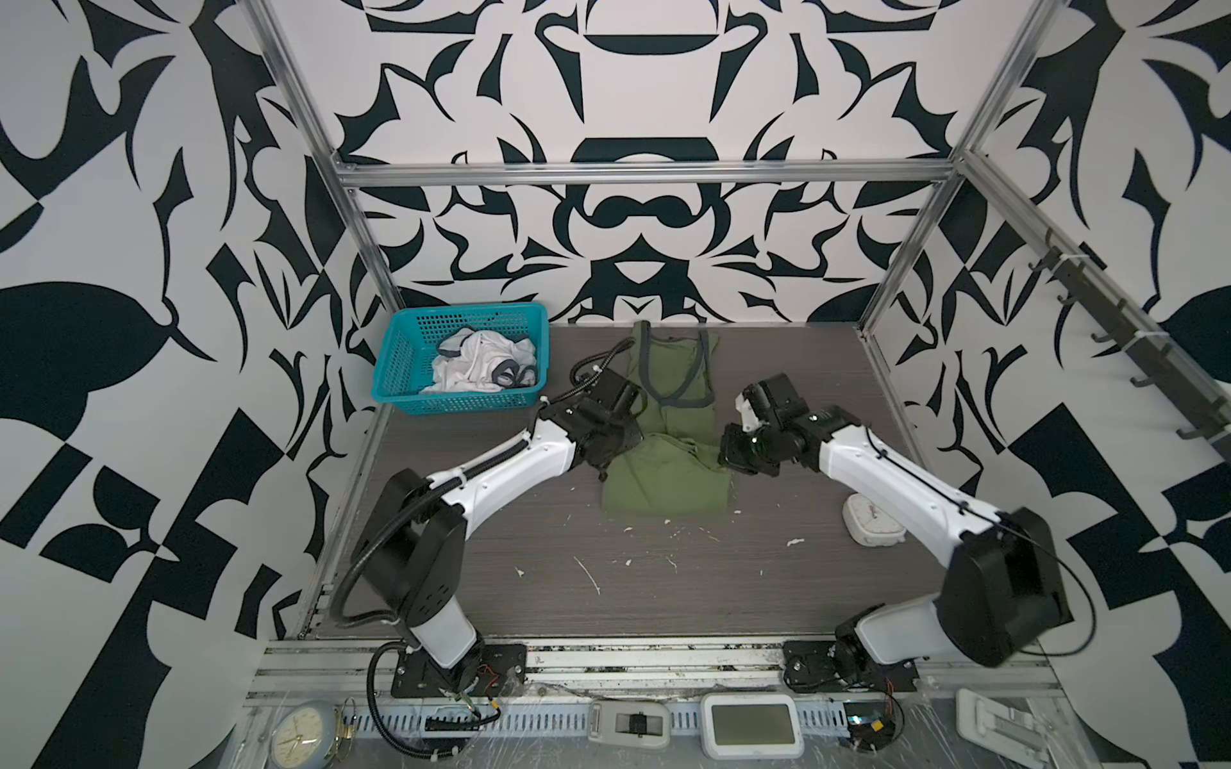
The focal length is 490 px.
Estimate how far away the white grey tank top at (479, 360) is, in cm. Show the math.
Opposite edges: (479, 327), (479, 393)
Physical size ≈ 13.8 cm
Size in the image = 393 − 327 = 66 px
Distance from the camera = focal length × physical size / size in the image = 490 × 13.8 / 66 = 102.5 cm
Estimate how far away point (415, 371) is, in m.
1.136
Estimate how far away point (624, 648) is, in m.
0.786
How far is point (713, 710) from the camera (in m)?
0.681
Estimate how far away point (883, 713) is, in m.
0.721
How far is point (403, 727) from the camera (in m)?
0.709
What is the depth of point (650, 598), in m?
0.825
